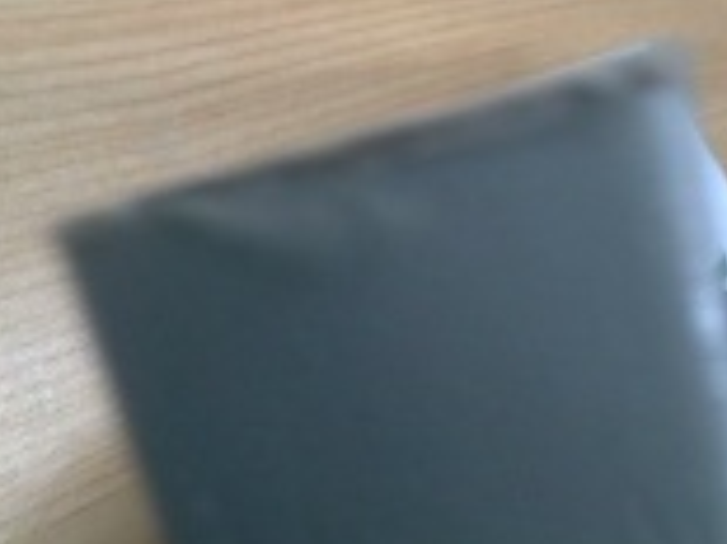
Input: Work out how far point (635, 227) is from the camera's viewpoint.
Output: 0.045 m
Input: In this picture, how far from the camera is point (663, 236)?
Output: 0.045 m
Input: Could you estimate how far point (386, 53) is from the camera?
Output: 0.190 m
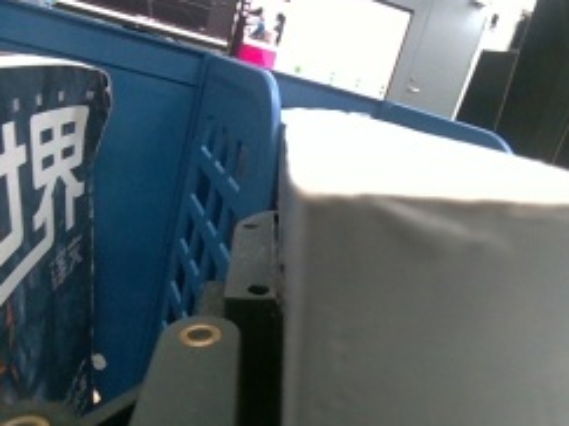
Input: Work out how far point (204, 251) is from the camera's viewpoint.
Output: 0.163 m
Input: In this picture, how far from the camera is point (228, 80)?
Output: 0.162 m
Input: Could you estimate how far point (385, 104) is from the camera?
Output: 0.224 m
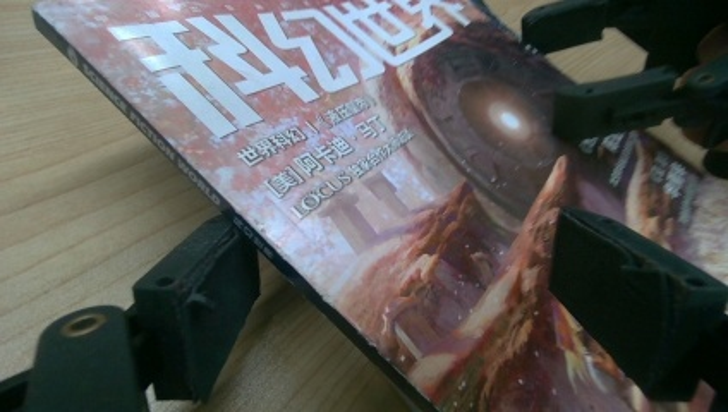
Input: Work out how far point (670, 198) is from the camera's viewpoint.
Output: 0.157 m
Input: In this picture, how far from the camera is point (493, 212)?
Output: 0.107 m
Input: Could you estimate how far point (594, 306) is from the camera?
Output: 0.078 m
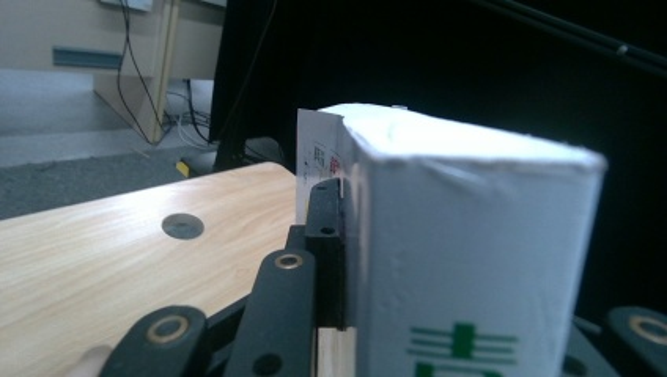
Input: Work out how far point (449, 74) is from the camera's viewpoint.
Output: 1.125 m
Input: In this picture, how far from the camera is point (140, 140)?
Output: 1.606 m
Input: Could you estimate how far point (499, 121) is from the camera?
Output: 1.048 m
